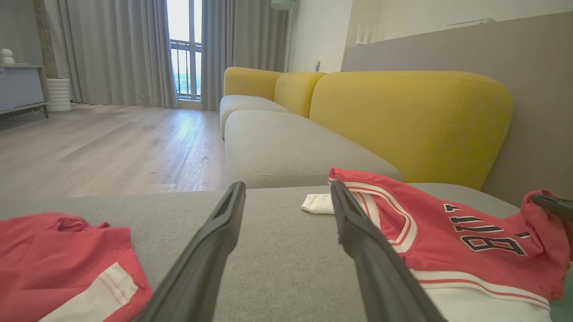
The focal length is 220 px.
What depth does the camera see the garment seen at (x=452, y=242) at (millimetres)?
287 millimetres.
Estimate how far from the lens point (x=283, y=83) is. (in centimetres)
229.3 centimetres.
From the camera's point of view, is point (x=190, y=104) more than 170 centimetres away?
Yes.
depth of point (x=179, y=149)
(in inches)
64.8 inches.
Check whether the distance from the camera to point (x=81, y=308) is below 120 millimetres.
No.
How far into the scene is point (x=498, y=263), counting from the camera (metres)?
0.267 metres.
